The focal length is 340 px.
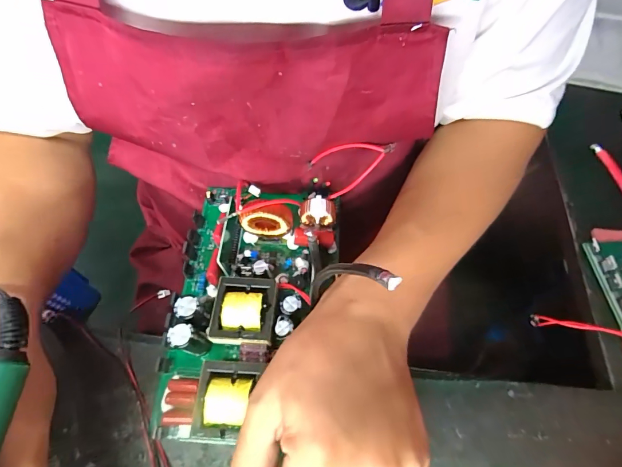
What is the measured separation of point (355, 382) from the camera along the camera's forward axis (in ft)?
0.557

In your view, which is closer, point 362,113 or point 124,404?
point 362,113

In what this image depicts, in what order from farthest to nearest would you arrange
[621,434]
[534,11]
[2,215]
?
[2,215], [621,434], [534,11]

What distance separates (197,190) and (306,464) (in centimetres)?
25.6

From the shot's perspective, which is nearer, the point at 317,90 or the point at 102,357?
the point at 317,90

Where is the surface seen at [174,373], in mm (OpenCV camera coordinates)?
(-102, 105, 258)

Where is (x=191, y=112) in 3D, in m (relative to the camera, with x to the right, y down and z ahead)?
(-0.076, -0.076, 0.218)

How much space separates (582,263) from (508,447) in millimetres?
168

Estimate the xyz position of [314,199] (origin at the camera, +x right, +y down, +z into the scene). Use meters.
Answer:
(0.003, -0.028, 0.290)

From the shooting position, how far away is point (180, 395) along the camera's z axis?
0.240 metres

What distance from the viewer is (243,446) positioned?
7.22 inches

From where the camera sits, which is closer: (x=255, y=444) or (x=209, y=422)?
(x=255, y=444)

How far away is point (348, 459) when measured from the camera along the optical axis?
146 millimetres

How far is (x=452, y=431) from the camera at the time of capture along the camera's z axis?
0.237m

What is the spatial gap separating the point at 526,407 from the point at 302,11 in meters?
0.303

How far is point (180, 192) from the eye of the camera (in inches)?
13.09

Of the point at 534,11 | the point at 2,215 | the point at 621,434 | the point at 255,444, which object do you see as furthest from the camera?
the point at 2,215

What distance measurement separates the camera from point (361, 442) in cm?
15.1

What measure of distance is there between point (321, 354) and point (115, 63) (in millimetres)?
204

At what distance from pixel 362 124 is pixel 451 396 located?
203mm

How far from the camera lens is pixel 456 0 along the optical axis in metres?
0.196

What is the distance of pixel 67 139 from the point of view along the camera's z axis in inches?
13.64

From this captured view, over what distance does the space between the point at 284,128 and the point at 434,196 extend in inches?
4.82
